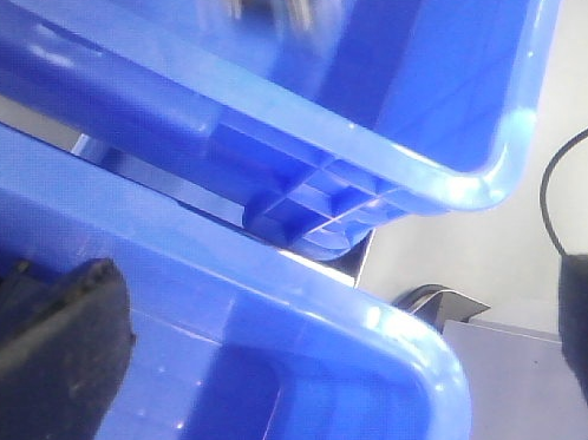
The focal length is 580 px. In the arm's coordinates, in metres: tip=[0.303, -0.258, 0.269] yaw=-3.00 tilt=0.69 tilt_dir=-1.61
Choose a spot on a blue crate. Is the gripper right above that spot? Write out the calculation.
Blue crate: pixel (358, 130)
Spot straight below the gripper: (290, 343)
Offset right in the picture ≈ 0.016 m
Offset up in the picture ≈ 0.069 m
Picture right, in the arm's axes = (cos(yaw), sin(yaw)) = (cos(-3.00), sin(-3.00)) = (-0.990, -0.141)
Picture up, in the arm's axes = (-sin(yaw), cos(yaw)) = (0.141, -0.990)
Move = offset right × picture right + offset up × picture up = 0.016 × (-0.990, -0.141) + 0.069 × (0.141, -0.990) = (-0.006, -0.071) m
New position = tip + move = (0.303, -0.258) + (-0.006, -0.071) = (0.297, -0.329) m
Length of the move = √((-0.006)² + (-0.071)²) = 0.071 m
Lined up (within 0.02 m)? 0.071 ≥ 0.02, so no
